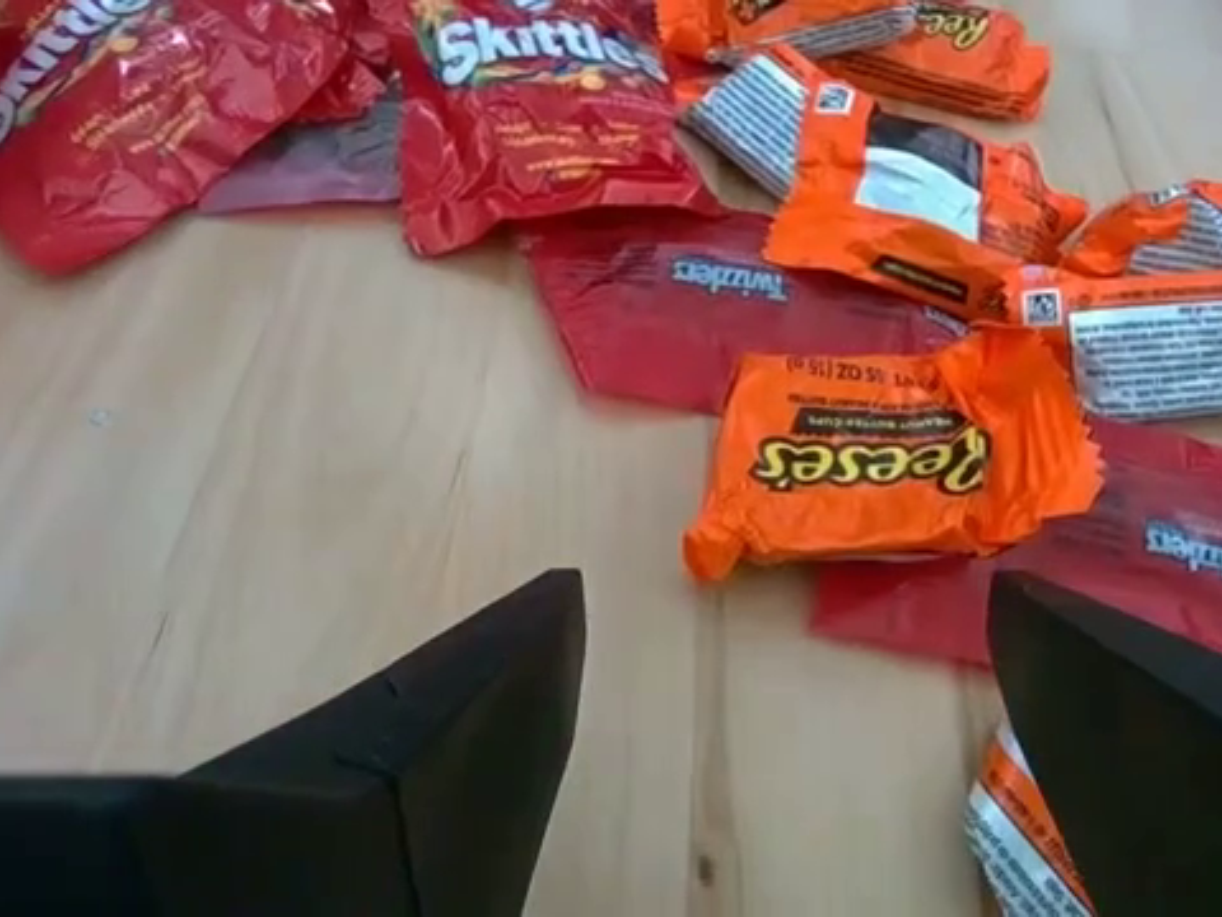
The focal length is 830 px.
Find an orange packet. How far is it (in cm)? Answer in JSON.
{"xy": [889, 457], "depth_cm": 15.5}
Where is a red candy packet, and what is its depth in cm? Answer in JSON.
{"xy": [670, 301], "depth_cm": 17.8}
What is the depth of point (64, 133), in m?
0.175
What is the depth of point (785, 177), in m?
0.200
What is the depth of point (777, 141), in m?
0.204
